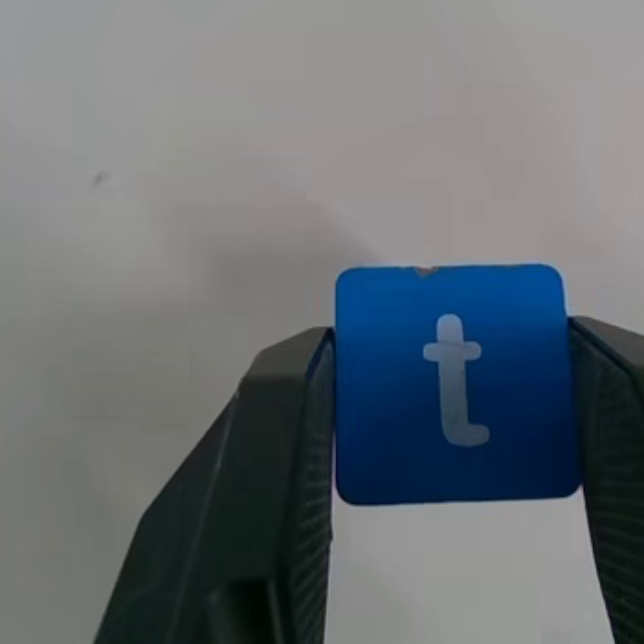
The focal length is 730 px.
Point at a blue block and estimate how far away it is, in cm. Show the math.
Position in the image: (454, 402)
Edges: (454, 266), (459, 499)
Span in the image = √((459 − 454)² + (499 − 266)²) = 233 px
Actual span ≈ 3.1 cm
Depth = focal length × actual span / span in the image = 730 × 3.1 / 233 = 9.7 cm
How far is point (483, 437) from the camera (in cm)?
9.3
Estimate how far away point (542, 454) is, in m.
0.09
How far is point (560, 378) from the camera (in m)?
0.10
